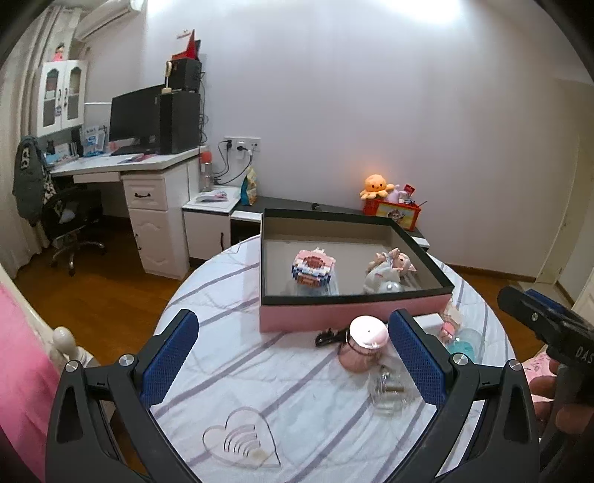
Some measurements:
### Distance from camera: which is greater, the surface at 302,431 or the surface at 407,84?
the surface at 407,84

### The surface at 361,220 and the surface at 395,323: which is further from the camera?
the surface at 361,220

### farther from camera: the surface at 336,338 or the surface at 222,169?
the surface at 222,169

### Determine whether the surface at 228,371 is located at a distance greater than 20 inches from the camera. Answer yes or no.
no

